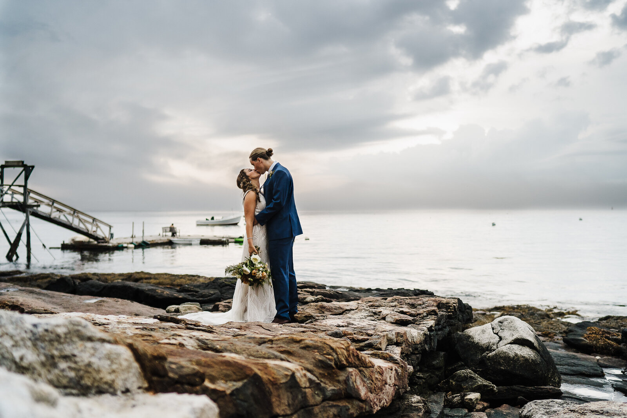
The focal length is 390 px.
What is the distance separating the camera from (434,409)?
5.05 m

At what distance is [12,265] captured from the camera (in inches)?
1223

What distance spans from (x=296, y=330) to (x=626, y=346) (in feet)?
28.2

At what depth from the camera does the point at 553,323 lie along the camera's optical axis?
12633mm

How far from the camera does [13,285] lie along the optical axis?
42.1ft

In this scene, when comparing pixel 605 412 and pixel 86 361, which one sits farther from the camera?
pixel 605 412

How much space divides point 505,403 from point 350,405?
12.8 feet

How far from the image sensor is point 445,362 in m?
7.02

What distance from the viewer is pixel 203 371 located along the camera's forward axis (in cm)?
245

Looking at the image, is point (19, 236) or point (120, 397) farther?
point (19, 236)

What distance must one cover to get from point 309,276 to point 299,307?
17924mm

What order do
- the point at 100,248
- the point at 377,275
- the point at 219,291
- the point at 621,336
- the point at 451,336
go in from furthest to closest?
the point at 100,248 > the point at 377,275 > the point at 219,291 > the point at 621,336 > the point at 451,336

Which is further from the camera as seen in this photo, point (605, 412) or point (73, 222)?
point (73, 222)

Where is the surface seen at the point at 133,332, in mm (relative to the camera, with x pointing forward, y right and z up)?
(3420, -1593, -1093)

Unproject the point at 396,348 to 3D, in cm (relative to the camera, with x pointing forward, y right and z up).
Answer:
(502, 107, -181)

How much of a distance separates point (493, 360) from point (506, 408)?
0.84 metres

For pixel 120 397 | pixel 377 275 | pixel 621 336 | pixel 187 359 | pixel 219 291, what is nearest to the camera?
pixel 120 397

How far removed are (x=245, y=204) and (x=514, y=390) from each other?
5089mm

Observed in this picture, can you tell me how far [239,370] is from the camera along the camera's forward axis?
2586 millimetres

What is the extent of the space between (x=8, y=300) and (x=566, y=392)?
9541 mm

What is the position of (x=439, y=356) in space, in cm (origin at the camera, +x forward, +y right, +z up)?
(647, 210, -247)

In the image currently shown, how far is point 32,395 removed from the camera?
5.20 ft

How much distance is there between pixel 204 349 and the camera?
3.07 metres
